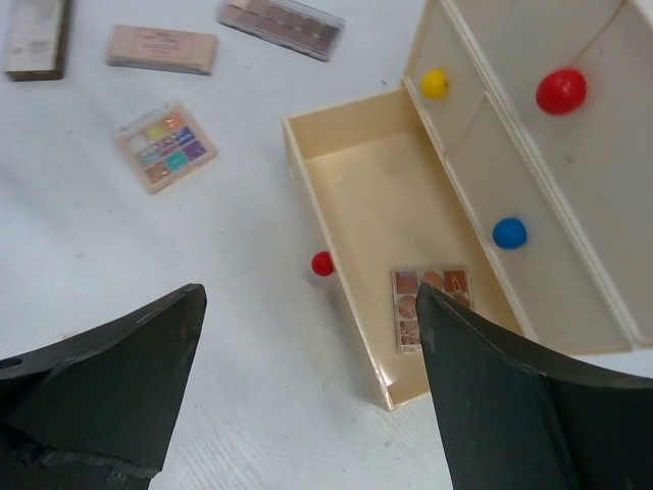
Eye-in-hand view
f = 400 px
**Question:** For the gripper to distance itself from the small brown-toned palette at (407, 307), does it need to move left or right?
a: right b: left
**Answer:** b

**Question:** The pink box at (161, 48) doesn't move. Which way, right or left, does the small brown-toned palette at (407, 307) need to travel in the image to reach it?
a: right b: left
**Answer:** b

**Question:** Toward the small brown-toned palette at (407, 307), does the pink box at (161, 48) need to move up or down in the image?
a: down b: up
**Answer:** a

**Question:** In terms of the image's left and right, which way does the long palette at (282, 26) go to reach the small brown-toned palette at (407, 307)?
a: right b: left
**Answer:** a

**Question:** Should the long palette at (282, 26) go down or up in the frame in order to reach the small brown-toned palette at (407, 307)?
a: down b: up
**Answer:** a

